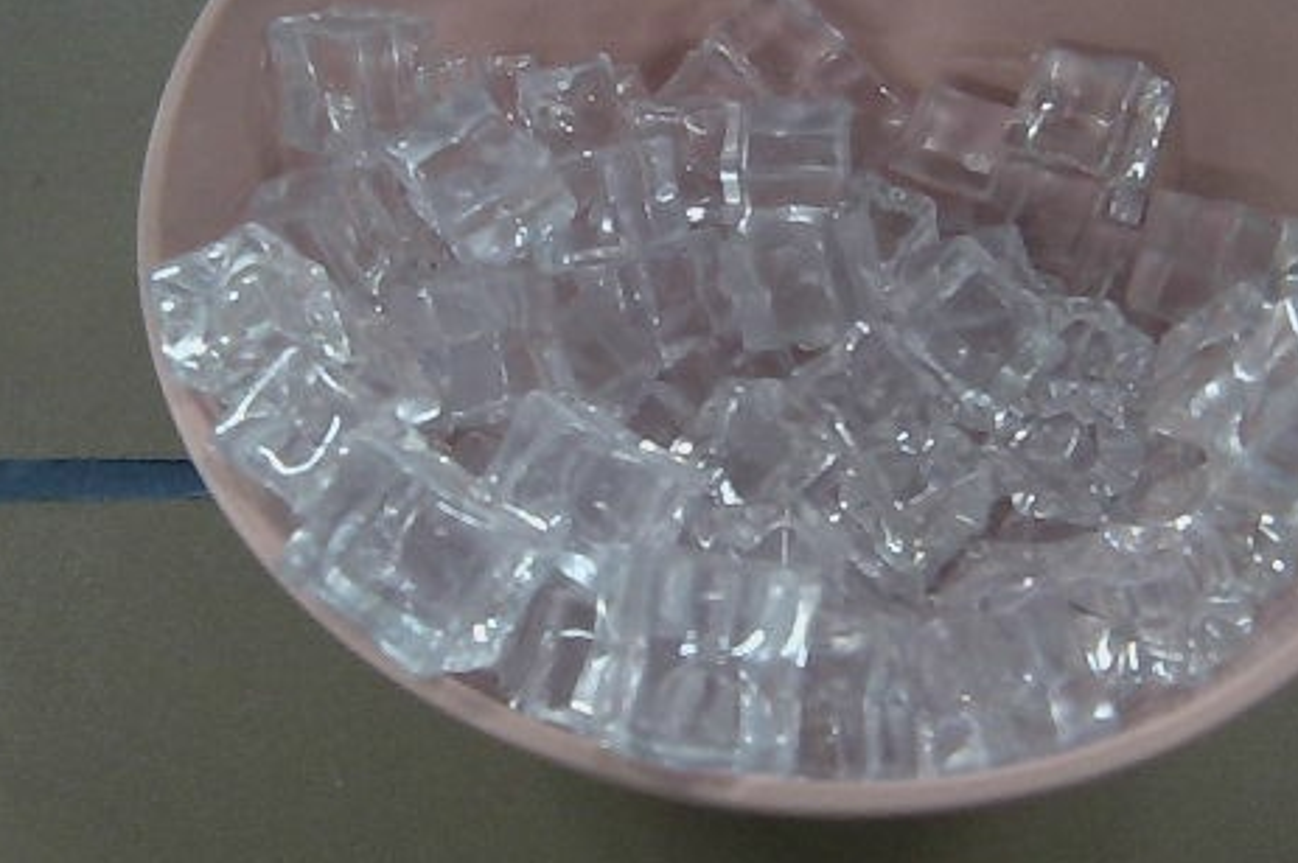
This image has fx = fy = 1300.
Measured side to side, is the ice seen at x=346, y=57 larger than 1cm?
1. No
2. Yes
2. Yes
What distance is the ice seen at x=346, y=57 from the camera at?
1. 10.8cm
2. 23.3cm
2. 23.3cm
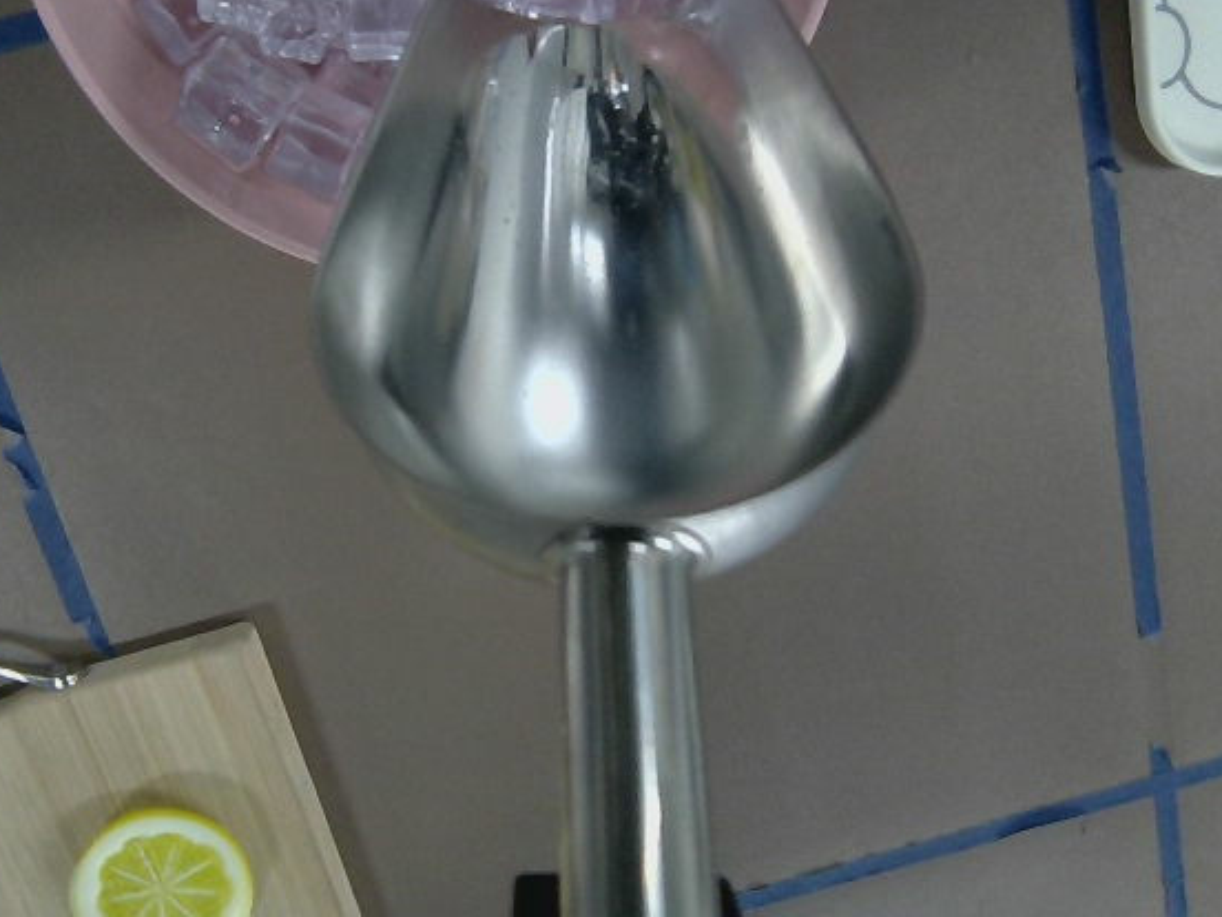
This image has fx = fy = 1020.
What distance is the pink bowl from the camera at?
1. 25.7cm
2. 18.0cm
1. 25.7cm
